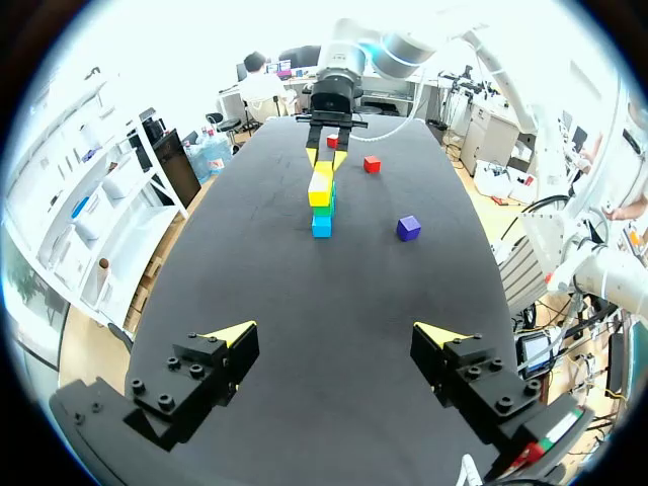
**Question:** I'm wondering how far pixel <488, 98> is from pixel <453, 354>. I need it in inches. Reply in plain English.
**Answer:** The real-world distance between pixel <453, 354> and pixel <488, 98> is approximately 95.2in.

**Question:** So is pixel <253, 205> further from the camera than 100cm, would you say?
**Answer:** no

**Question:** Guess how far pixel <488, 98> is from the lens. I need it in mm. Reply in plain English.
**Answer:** From where the picture was taken, pixel <488, 98> is about 1270mm away.

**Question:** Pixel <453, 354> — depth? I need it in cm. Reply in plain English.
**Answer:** Along the camera's viewing axis, pixel <453, 354> is 6.1cm out.

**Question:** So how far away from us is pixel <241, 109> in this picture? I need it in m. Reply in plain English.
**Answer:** Pixel <241, 109> sits 2.378m from the camera.

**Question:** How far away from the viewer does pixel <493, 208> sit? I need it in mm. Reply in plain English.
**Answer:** From where the picture was taken, pixel <493, 208> is about 1517mm away.

